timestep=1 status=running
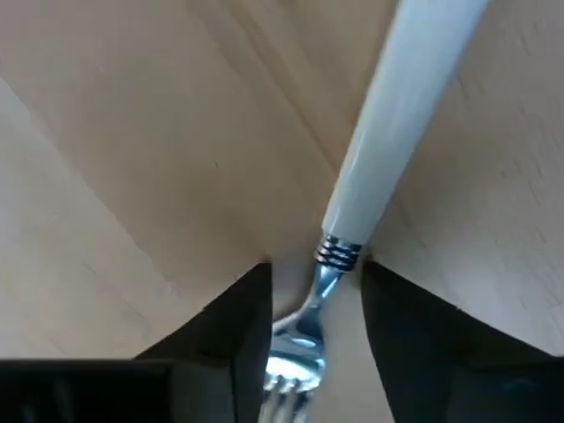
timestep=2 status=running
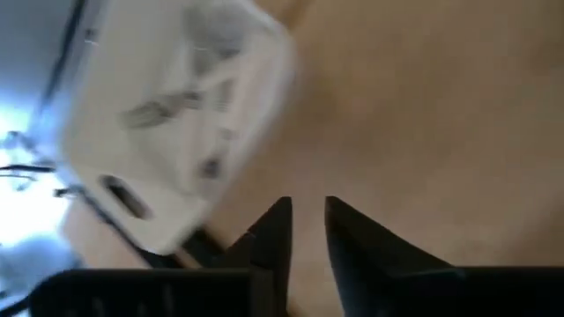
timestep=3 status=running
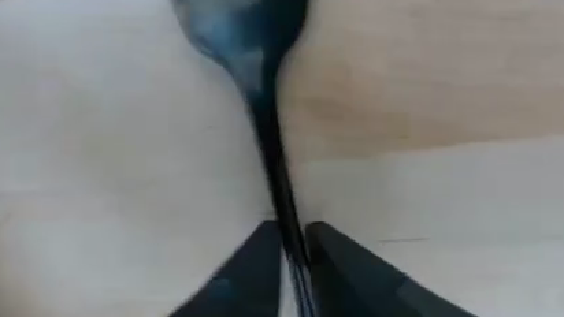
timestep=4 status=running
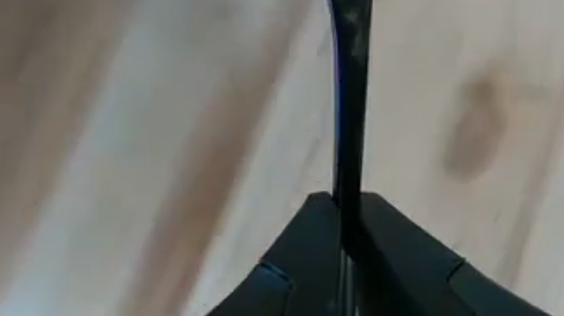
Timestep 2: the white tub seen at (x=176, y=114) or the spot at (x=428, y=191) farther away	the white tub seen at (x=176, y=114)
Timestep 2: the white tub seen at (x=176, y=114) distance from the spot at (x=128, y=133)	46 millimeters
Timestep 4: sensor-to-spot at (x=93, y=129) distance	145 millimeters
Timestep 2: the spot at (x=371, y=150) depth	224 millimeters
